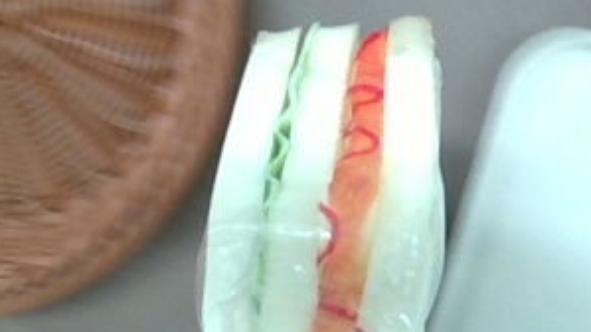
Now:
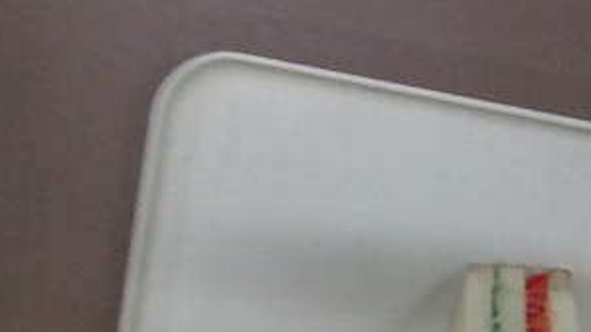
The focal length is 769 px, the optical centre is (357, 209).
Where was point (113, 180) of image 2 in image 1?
[445, 143]
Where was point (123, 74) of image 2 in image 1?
[469, 41]
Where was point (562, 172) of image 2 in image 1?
out of view
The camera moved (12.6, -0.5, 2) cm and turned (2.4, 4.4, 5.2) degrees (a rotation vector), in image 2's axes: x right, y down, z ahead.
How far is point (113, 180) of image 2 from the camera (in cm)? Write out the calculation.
Match in image 1: (445, 143)
Lens distortion: small
With the camera's turn undone = (445, 143) rotated by (-2.4, -4.4, -5.2) degrees = (381, 171)
Disparity in x = 381 - 113 = 268 px
Pixels from centre = 381 - 357 = 24 px
Depth = (focal length * move right - pixels from centre * move ahead) / disparity = (769 * 12.6 - 24 * 2) / 268 = (9689.4 - 48) / 268 = 9641.4 / 268 = 36.0 cm
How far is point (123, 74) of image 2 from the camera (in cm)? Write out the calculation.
Match in image 1: (469, 41)
Lens distortion: small
With the camera's turn undone = (469, 41) rotated by (-2.4, -4.4, -5.2) degrees = (395, 69)
Disparity in x = 395 - 123 = 272 px
Pixels from centre = 395 - 357 = 38 px
Depth = (focal length * move right - pixels from centre * move ahead) / disparity = (769 * 12.6 - 38 * 2) / 272 = (9689.4 - 76) / 272 = 9613.4 / 272 = 35.3 cm
